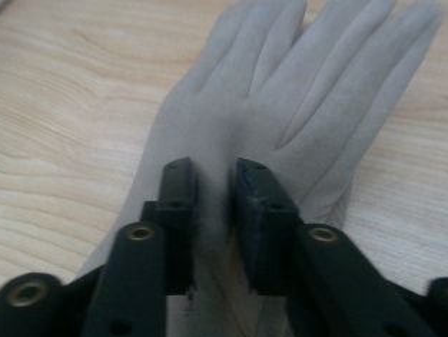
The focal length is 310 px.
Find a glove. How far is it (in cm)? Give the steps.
Location: (285, 96)
Endpoints: (162, 106), (345, 195)
Size in the image = √((345 − 162)² + (195 − 106)²) = 203 px
Actual size ≈ 9.1 cm
Depth = focal length × actual size / size in the image = 310 × 9.1 / 203 = 13.9 cm
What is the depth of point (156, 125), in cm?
15.1
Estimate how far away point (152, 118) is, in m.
0.168
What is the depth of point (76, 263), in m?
0.136
